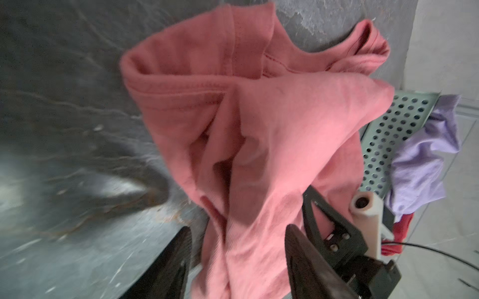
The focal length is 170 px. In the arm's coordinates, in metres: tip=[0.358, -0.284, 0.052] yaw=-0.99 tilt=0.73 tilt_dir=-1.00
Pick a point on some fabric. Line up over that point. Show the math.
Fabric: at (232, 75)
Spot straight below the gripper: (232, 232)
Gap right in the picture ~ 0.023 m
Gap up in the picture ~ 0.077 m
Picture right, in the arm's axes = (cos(yaw), sin(yaw)) = (cos(-0.99), sin(-0.99)) = (0.549, -0.836)
Picture up, in the arm's axes = (-sin(yaw), cos(yaw)) = (0.836, 0.549)
Move = gap right * picture right + gap up * picture up = 0.023 * (0.549, -0.836) + 0.077 * (0.836, 0.549) = (0.077, 0.023) m
Target = tip + move = (0.358, -0.284) + (0.077, 0.023) = (0.435, -0.261) m
Distance to move = sqrt(0.077**2 + 0.023**2) = 0.080 m
Lined up before moving (within 0.02 m)? 0.080 >= 0.02, so no
